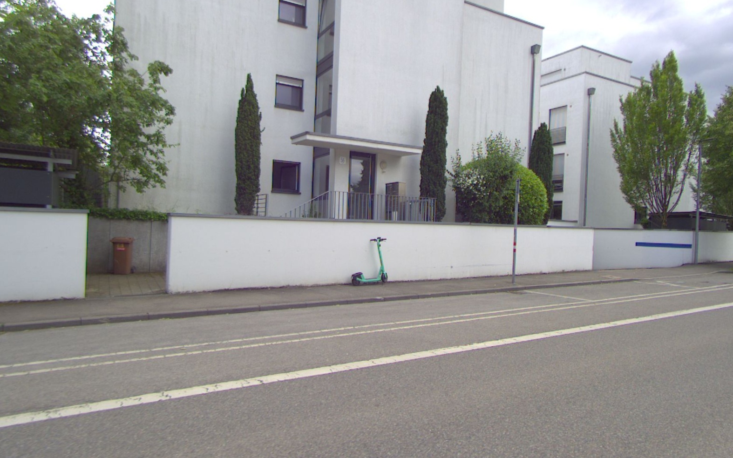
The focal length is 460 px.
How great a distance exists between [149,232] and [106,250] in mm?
1131

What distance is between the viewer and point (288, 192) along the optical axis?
16173 mm

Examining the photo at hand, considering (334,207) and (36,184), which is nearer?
(36,184)

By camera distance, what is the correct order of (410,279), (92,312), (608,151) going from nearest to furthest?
(92,312)
(410,279)
(608,151)

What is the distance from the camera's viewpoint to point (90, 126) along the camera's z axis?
11.2 meters

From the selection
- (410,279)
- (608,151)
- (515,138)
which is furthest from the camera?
(608,151)

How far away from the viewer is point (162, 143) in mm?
12447

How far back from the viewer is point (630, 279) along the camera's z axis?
15904mm

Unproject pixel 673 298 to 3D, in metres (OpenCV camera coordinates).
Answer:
(7.44, 1.61, 11.62)

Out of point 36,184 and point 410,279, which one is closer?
point 36,184

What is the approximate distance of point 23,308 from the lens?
7193 millimetres

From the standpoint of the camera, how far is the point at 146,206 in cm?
1380

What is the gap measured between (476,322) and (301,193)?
9930mm

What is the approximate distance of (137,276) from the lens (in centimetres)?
1045

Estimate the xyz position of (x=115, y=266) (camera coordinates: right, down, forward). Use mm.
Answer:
(-6320, 900, 11199)

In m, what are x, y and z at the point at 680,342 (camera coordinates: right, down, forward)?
(4.44, 1.55, 6.78)

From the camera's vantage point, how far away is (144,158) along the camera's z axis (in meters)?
13.7

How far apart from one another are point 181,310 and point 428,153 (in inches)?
395

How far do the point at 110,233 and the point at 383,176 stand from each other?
863 centimetres

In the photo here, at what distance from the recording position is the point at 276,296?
942 centimetres

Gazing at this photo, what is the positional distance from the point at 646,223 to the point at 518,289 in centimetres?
1870

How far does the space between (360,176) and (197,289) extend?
33.6 ft
